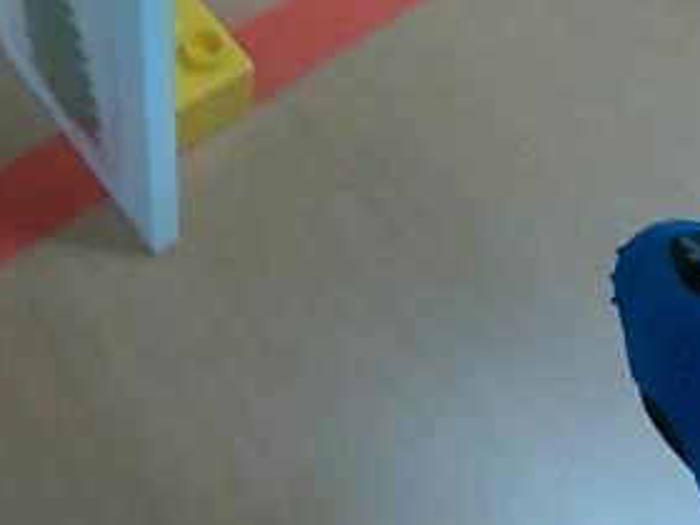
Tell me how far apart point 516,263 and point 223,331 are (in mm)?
68

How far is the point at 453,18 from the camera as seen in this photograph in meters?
0.250

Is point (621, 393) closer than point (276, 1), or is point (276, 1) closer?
point (621, 393)

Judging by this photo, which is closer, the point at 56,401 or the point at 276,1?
the point at 56,401

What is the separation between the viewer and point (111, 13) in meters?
0.150

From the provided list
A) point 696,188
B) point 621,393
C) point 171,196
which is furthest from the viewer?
point 696,188

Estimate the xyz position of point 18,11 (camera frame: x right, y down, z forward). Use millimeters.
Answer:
(-68, -51, 195)

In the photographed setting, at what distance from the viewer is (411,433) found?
0.679 ft

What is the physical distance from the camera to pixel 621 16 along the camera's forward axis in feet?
0.840

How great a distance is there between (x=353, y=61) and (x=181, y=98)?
0.176 ft

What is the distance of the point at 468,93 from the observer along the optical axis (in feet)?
0.792

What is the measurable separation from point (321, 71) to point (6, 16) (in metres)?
0.075

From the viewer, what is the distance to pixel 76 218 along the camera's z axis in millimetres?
217

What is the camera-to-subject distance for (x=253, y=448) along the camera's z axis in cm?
20.2

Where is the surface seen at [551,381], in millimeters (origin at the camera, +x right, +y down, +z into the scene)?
(43, 26, 215)

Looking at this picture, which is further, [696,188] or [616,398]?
[696,188]

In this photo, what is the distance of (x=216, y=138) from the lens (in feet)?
0.751

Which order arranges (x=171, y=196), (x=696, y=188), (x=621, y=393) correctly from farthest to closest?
(x=696, y=188) > (x=621, y=393) > (x=171, y=196)

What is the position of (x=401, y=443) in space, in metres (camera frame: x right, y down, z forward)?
(0.010, 0.038, 0.206)

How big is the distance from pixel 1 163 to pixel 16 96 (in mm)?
18

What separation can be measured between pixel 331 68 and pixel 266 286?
0.060m

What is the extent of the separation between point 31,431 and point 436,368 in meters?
0.086

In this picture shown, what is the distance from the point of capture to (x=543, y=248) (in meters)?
0.227
